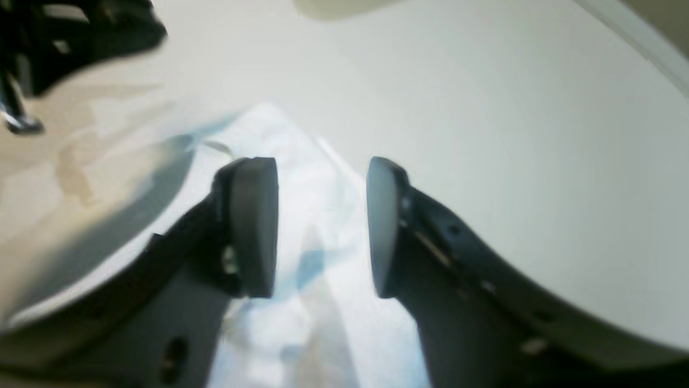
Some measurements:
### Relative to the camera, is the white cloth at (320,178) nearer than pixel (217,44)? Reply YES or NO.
YES

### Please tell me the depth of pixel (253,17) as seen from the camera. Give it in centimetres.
~34.6 centimetres

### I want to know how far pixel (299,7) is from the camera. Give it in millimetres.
~356 millimetres

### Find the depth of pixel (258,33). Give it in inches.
~13.3 inches

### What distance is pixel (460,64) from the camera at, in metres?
~0.339 metres

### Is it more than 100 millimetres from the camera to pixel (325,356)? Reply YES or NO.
YES

